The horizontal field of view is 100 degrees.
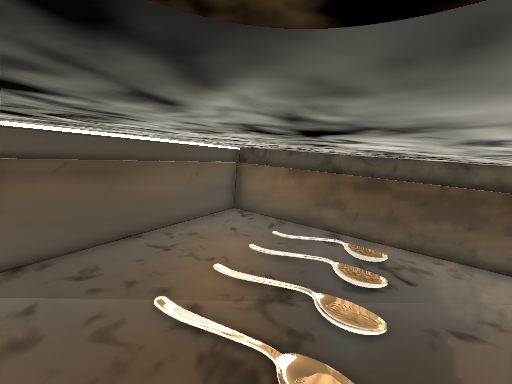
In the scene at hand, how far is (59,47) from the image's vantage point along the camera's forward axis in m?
0.02

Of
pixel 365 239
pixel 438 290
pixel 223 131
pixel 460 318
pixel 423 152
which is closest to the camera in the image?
pixel 223 131

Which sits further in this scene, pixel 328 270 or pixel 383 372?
pixel 328 270

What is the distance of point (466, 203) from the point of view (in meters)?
0.25

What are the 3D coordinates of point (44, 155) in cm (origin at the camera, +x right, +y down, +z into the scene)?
(-18.3, -3.2, 18.7)

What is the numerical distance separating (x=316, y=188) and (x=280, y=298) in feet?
0.67

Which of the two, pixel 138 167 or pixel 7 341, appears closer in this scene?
pixel 7 341

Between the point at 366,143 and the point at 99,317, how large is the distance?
18.5 cm

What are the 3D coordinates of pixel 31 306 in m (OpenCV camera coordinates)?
(-0.145, 0.074, 0.140)

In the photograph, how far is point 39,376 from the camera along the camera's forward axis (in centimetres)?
9.9

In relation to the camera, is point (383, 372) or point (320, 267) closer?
point (383, 372)

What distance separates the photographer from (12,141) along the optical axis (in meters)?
0.17

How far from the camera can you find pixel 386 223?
293mm

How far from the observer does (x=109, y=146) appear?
0.752 ft

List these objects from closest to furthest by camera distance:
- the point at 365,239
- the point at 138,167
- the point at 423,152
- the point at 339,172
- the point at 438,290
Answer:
the point at 423,152, the point at 438,290, the point at 138,167, the point at 365,239, the point at 339,172

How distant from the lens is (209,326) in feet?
0.41

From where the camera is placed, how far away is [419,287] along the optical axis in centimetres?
20.0

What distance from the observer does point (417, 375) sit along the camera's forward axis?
0.12 m

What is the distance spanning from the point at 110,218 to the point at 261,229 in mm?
187

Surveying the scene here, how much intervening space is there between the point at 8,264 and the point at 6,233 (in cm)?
2.6

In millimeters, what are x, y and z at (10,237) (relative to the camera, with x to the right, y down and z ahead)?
(-195, 36, 172)

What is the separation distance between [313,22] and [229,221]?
0.983ft

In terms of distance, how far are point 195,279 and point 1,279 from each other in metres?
0.14
